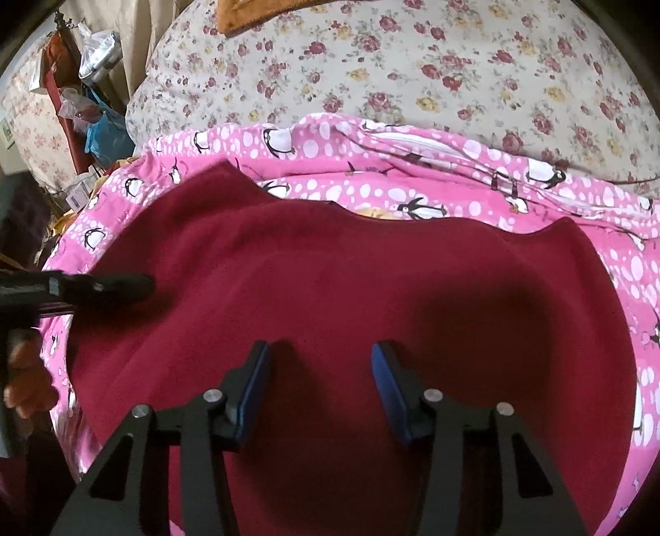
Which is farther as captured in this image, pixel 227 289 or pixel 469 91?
pixel 469 91

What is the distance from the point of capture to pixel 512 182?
0.604 ft

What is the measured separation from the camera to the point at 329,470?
8.5 centimetres

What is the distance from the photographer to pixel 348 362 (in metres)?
0.12

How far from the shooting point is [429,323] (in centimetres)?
12.0

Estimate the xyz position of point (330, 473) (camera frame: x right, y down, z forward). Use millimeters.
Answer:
(5, 80, 84)

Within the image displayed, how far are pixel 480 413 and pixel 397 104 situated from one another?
0.972 feet

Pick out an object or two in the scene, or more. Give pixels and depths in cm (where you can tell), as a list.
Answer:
- pink penguin blanket (412,165): 23.5 cm
- dark red garment (371,297): 13.6 cm
- floral bedcover (412,62)

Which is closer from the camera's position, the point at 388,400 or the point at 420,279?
the point at 388,400

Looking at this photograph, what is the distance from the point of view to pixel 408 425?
6.7 centimetres

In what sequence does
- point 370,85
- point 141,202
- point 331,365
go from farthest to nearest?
point 141,202
point 370,85
point 331,365

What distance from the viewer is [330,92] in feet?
0.86

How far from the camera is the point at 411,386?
0.08 meters

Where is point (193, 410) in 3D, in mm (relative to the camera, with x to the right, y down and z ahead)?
(-40, 41, 67)

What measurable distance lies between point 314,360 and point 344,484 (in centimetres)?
6.2

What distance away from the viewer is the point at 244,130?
0.30 metres

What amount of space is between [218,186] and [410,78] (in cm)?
25.2

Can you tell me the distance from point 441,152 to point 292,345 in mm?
226
